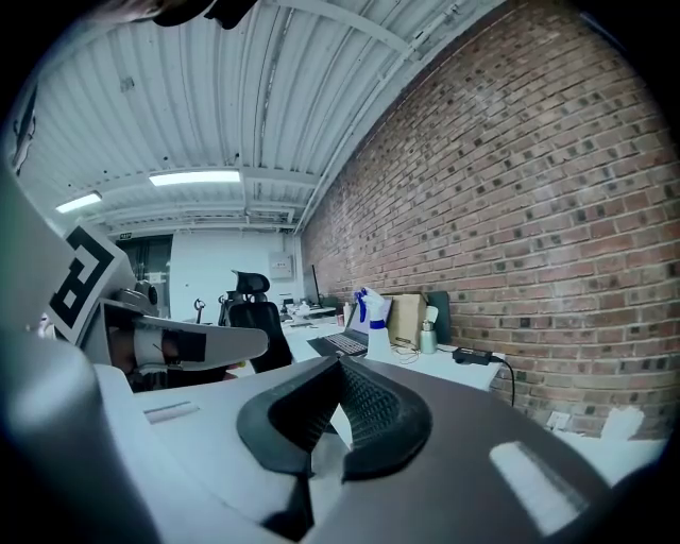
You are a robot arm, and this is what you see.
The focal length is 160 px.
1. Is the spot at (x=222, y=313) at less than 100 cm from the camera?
No.
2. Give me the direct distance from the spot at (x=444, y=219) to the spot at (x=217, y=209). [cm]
roughly 332.9 cm
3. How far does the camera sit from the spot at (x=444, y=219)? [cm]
Somewhere near 72.0 cm.
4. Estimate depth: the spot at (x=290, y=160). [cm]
It's roughly 186.0 cm from the lens.
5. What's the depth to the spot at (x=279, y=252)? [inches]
135.9 in or so.
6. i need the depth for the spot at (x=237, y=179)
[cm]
156.7 cm, roughly.
